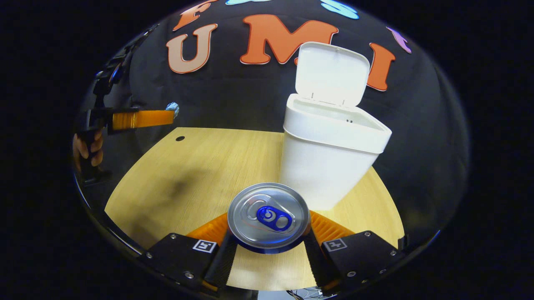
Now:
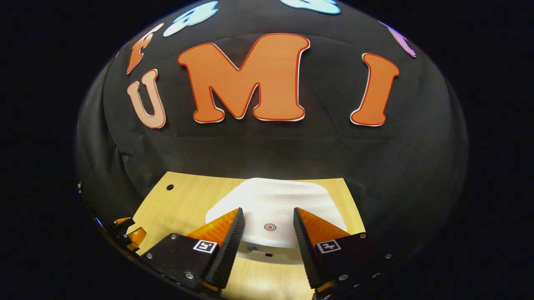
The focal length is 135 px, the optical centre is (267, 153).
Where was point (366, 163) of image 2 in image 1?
hidden
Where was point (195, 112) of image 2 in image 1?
[244, 55]
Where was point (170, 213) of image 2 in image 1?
[178, 160]
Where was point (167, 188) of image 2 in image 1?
[176, 139]
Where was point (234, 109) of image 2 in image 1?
[280, 56]
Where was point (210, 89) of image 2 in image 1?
[265, 40]
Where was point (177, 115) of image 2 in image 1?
[220, 59]
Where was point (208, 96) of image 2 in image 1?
[261, 44]
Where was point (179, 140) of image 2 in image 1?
[210, 83]
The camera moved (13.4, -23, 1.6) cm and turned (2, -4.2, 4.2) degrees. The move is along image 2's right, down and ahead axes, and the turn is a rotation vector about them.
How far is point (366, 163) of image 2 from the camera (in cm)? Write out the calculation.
Same point in image 1: hidden, so can't triangulate
Estimated depth ≈ 47.2 cm
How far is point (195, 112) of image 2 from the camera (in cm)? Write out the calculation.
Same point in image 1: (244, 55)
Lens distortion: too large to triangulate
Estimated depth ≈ 35.7 cm
